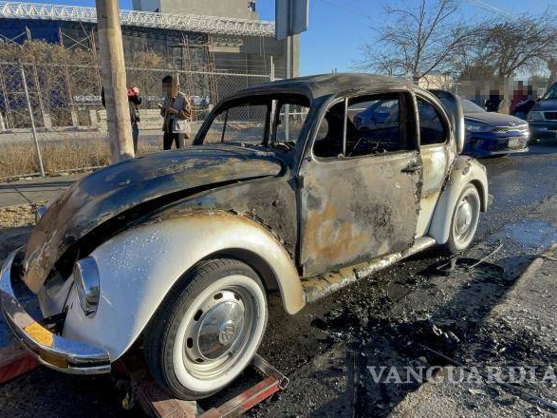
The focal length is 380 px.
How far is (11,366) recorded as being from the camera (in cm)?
199

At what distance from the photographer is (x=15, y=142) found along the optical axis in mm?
7960

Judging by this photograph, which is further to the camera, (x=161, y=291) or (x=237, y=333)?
(x=237, y=333)

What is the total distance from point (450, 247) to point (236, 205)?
2.60m

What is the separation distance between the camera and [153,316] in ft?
5.93

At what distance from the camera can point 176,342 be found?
181 cm

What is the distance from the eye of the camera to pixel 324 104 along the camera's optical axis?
259 centimetres

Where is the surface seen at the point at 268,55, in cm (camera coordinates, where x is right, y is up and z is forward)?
(-85, 1157, 2869)

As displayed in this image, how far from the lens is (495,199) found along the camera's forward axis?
20.5ft

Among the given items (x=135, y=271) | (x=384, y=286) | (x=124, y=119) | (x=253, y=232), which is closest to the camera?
(x=135, y=271)

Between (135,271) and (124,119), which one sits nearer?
(135,271)

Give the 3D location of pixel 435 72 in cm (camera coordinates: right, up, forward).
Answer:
(616, 541, 1568)

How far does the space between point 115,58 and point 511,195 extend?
6216 millimetres

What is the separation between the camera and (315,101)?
8.58ft

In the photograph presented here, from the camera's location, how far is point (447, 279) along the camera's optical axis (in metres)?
3.52

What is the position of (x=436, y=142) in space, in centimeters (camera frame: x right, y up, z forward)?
(148, 63, 374)

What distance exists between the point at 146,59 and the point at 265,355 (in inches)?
908

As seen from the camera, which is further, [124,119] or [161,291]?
[124,119]

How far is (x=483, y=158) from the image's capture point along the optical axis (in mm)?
9611

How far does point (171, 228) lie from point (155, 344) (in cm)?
56

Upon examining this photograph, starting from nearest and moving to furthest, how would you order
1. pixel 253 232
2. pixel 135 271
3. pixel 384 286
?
1. pixel 135 271
2. pixel 253 232
3. pixel 384 286

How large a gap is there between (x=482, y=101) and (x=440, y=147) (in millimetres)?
10660

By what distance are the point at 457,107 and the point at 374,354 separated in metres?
2.59
